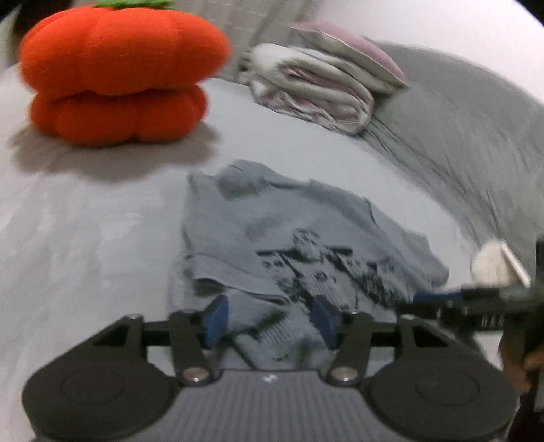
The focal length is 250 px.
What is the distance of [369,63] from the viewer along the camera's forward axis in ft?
2.643

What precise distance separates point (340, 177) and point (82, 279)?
50.1cm

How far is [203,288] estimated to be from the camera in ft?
0.617

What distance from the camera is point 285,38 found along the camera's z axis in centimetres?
171.6

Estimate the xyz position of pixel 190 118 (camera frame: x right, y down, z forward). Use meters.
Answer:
(-0.133, -0.203, 0.368)

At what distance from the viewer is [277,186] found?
366mm

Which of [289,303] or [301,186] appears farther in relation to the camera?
[301,186]

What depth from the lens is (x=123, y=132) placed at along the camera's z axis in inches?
11.56

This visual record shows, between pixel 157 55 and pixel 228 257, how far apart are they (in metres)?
0.246

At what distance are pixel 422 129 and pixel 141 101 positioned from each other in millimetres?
983

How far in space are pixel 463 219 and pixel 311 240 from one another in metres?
0.667

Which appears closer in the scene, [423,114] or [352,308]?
[352,308]

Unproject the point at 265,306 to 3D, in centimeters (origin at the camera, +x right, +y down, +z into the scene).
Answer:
(-0.5, 4.6, 18.0)

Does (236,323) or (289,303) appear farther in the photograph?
(289,303)

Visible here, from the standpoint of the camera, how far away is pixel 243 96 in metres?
0.901

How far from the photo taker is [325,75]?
0.815 meters

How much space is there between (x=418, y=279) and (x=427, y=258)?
0.086 m

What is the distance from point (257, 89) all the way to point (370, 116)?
492 millimetres

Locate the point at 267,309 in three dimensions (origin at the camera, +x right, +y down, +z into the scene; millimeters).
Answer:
(-4, 48, 179)

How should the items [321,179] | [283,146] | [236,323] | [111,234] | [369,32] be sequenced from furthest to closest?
1. [369,32]
2. [283,146]
3. [321,179]
4. [111,234]
5. [236,323]

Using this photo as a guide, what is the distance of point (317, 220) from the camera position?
33.8cm

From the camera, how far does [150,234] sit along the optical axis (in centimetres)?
21.3

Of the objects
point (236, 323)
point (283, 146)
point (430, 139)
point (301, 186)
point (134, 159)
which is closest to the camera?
point (236, 323)
